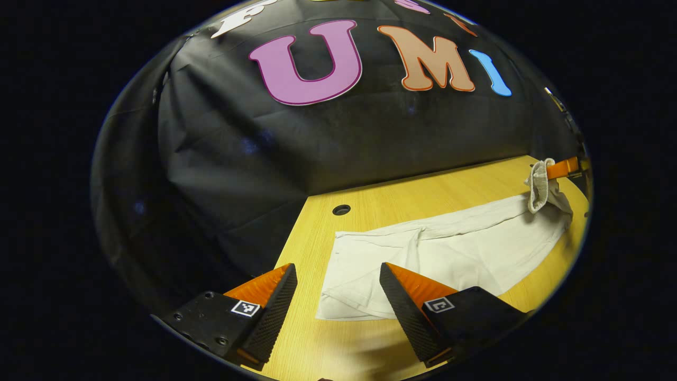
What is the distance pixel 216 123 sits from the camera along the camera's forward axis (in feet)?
1.204

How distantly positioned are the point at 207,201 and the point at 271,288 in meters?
0.520

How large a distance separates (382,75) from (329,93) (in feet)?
0.523

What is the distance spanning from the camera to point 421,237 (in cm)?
28.5

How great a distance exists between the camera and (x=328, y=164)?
515 millimetres

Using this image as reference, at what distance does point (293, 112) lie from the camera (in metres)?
0.406

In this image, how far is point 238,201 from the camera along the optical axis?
0.490m

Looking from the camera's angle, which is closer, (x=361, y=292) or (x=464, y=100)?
(x=361, y=292)

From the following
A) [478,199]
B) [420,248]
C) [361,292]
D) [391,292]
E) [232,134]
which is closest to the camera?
[391,292]

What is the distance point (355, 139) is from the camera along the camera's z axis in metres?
0.463

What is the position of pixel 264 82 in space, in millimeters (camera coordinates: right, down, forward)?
(-203, -349, 335)

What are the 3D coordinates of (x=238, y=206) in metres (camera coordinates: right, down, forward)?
(-0.331, 0.045, 0.492)

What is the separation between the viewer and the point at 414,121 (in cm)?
41.9

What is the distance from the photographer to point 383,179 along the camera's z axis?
0.552 meters

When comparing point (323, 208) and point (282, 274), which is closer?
point (282, 274)

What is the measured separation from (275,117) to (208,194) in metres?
0.353

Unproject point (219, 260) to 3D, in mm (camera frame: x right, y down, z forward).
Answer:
(-427, 272, 457)

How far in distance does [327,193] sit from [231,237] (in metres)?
0.397

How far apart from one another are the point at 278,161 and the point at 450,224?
19.60 inches

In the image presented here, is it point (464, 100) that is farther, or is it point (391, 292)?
point (464, 100)

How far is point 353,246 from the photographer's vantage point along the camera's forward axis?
0.320 meters

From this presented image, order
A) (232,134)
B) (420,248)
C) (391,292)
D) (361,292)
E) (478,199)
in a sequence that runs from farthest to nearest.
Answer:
(232,134) → (478,199) → (420,248) → (361,292) → (391,292)

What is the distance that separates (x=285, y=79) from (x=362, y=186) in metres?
0.455
